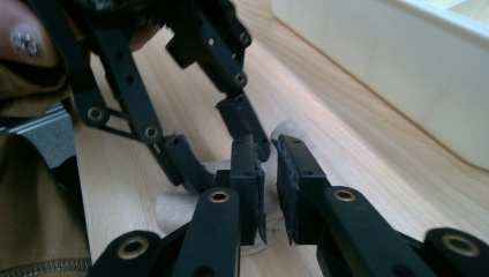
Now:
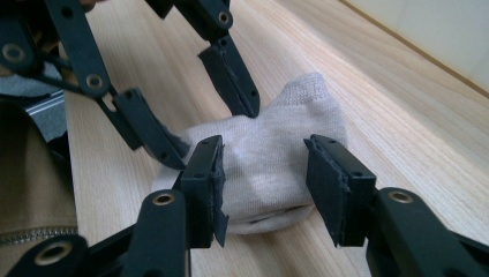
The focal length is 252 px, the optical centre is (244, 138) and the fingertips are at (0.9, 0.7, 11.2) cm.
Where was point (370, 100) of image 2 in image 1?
[343, 142]
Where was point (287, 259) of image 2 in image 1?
out of view
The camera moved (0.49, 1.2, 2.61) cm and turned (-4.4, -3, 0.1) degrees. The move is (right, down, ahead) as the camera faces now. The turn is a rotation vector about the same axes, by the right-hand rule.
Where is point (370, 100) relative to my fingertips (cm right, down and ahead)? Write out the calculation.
Match in image 1: (343, 142)
Lens distortion: small
Without the rotation = (343, 142) rotated by (4.4, 3, -0.1) degrees = (359, 122)
Shift in y = 122 - 100 = 22 px
Pixels from centre = 122 - 138 = -16 px
Depth = (focal length × move down - pixels from centre × move ahead) / shift = (252 × 1.2 - (-16) × 2.61) / 22 = (302.4 - (-41.76)) / 22 = 344.16 / 22 = 15.6 cm
Right of the camera = (x - centre x) × depth / focal length = (370 - 244) × 15.6 / 252 = 7.8 cm
Down from the camera = (y - centre y) × depth / focal length = (100 - 138) × 15.6 / 252 = -2.4 cm
Offset = (right, down, depth) - fingertips = (7.8, -2.4, 15.6) - (0.9, 0.7, 11.2) = (6.9, -3.1, 4.4) cm
Is that point where the fingertips would close? no
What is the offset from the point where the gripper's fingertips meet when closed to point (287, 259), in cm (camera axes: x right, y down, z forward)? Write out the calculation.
Match in image 1: out of view, so can't triangulate
Depth by eye ≈ 10.9 cm
Right of the camera = (x - centre x) × depth / focal length = (287 - 244) × 10.9 / 252 = 1.9 cm
Down from the camera = (y - centre y) × depth / focal length = (259 - 138) × 10.9 / 252 = 5.2 cm
Offset = (right, down, depth) - fingertips = (1.9, 5.2, 10.9) - (0.9, 0.7, 11.2) = (1.0, 4.5, -0.3) cm
Is that point where the fingertips would close? no
